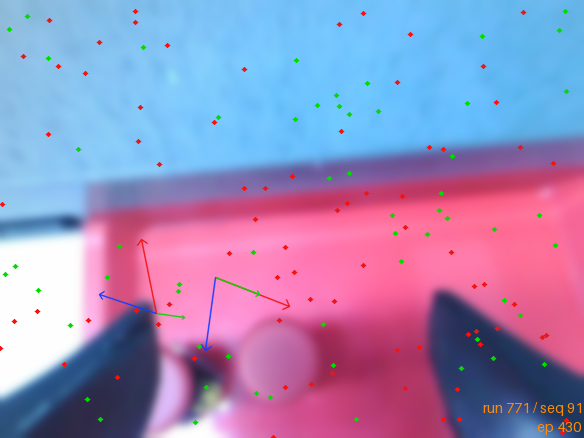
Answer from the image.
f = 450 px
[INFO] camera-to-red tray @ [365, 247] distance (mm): 300
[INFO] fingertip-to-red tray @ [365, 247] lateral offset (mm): 47 right
